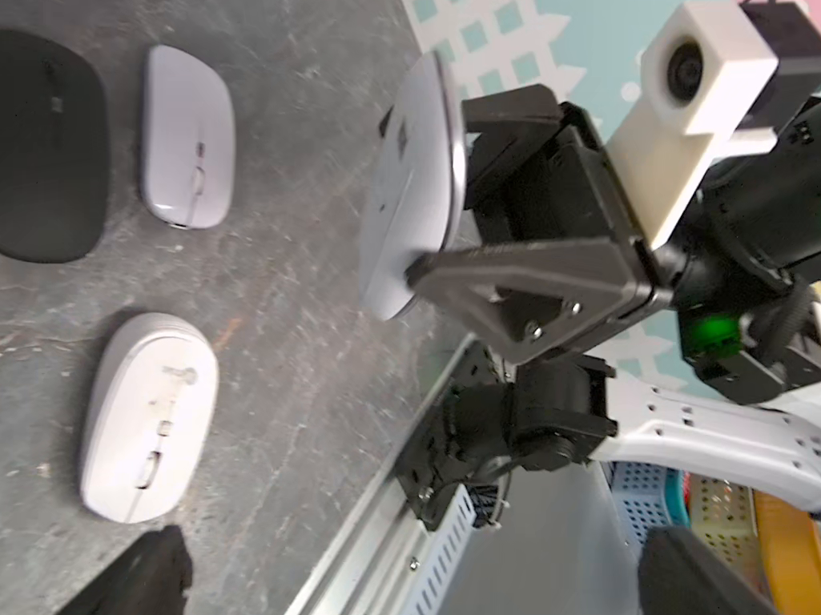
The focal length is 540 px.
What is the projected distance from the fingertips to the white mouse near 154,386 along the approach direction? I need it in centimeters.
about 15.2cm
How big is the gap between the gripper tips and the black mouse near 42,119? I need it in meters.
about 0.266m
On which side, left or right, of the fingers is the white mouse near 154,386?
left
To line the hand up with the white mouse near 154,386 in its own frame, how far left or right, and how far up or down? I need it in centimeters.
left 12.6cm, then down 8.7cm
